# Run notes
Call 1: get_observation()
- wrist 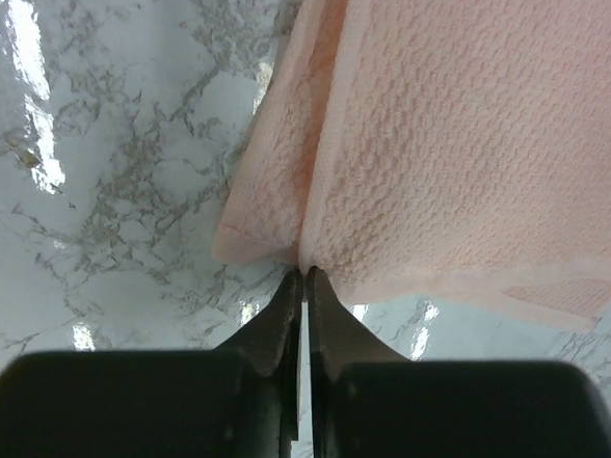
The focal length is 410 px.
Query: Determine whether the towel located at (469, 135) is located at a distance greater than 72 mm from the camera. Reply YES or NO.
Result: YES.
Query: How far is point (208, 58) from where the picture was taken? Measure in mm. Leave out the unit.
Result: 106
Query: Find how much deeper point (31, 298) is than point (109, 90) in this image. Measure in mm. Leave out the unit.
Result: 20
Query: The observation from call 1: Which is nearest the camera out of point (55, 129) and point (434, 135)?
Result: point (55, 129)
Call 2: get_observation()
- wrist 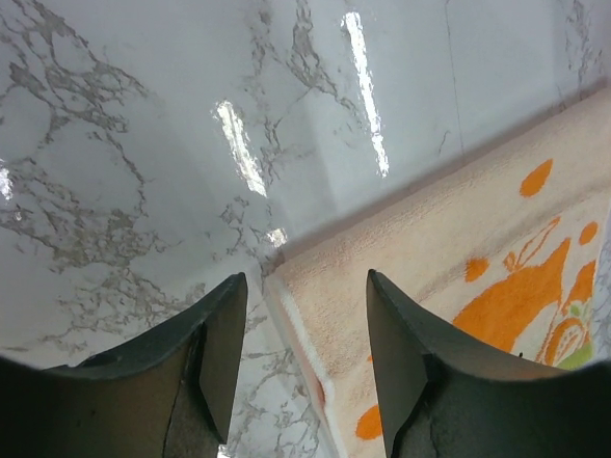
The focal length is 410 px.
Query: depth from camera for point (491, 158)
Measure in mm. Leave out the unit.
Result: 218
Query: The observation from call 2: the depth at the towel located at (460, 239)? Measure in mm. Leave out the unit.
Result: 217
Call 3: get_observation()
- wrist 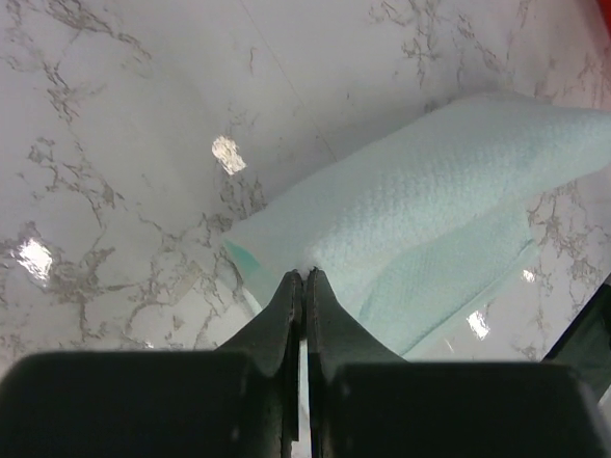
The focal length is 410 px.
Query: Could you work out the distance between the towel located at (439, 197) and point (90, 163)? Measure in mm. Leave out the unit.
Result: 158
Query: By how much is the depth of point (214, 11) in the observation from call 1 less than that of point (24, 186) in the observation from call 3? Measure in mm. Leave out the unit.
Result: 76
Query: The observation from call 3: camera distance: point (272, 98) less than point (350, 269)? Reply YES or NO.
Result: NO.
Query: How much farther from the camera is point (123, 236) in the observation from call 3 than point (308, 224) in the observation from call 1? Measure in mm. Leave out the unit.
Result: 60
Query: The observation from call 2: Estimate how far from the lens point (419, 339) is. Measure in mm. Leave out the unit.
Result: 87
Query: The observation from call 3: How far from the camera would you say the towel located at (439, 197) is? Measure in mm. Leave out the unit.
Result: 175
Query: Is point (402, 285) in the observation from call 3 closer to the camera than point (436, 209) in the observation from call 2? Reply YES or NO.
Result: NO.
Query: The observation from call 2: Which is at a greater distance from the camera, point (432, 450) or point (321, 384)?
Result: point (321, 384)
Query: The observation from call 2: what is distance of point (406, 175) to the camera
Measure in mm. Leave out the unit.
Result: 194
